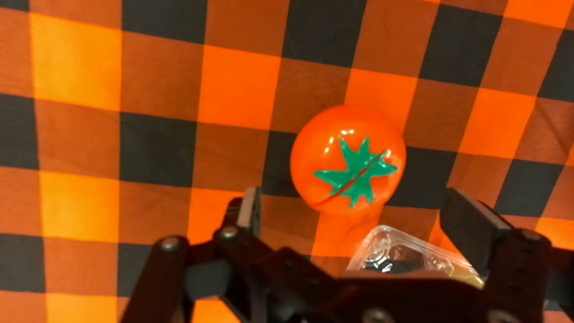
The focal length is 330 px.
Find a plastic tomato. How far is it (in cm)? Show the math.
Pixel: (314, 152)
Endpoints: (291, 152), (403, 170)
Span in pixels = √((403 − 291)² + (170 − 152)²) = 113 px
Physical span ≈ 5.6 cm
Distance from the camera = focal length × physical span ÷ span in pixels = 330 × 5.6 ÷ 113 = 16.4 cm
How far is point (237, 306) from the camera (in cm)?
11.1
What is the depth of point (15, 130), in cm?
17.6
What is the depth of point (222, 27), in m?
0.17
